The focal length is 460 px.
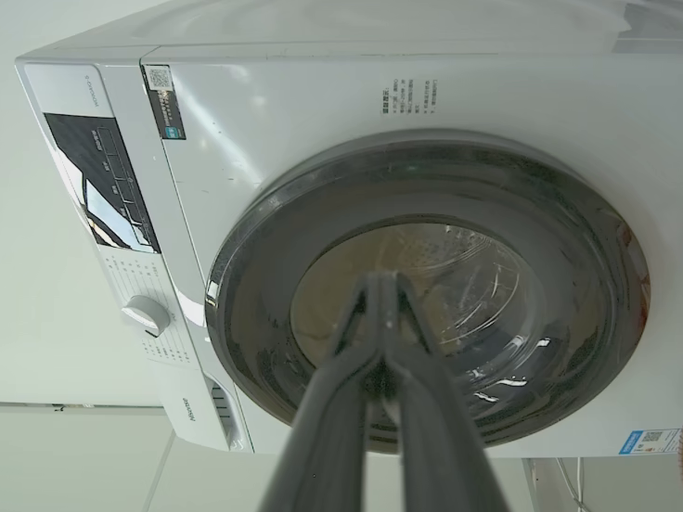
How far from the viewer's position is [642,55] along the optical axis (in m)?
0.357

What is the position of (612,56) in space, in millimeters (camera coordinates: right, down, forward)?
(222, -164, 359)

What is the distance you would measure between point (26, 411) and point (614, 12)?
6.522ft

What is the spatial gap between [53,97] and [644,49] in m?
0.513

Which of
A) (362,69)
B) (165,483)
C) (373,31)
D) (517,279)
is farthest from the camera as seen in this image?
(165,483)

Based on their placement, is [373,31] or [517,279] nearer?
[373,31]

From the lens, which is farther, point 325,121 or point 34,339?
point 34,339

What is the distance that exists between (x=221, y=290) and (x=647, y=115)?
428 mm

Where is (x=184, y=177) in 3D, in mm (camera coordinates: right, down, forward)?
(-150, -75, 450)

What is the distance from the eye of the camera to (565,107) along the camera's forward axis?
1.257 feet

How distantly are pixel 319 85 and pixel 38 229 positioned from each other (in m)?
1.109

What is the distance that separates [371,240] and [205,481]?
48.58 inches

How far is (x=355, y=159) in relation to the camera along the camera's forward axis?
383 mm

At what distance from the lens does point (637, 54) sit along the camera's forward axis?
1.174ft

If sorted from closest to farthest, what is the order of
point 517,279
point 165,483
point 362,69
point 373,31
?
point 362,69 → point 373,31 → point 517,279 → point 165,483

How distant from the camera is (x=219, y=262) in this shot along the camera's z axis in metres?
0.457

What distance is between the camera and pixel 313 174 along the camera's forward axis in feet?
1.279

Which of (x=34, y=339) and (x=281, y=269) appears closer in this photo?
(x=281, y=269)

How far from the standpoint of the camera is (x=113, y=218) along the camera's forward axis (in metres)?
0.498

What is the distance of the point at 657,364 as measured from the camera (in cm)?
56.3

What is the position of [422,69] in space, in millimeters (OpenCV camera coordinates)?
(66, -154, 374)

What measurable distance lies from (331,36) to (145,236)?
28.0 cm

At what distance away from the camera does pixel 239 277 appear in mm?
465
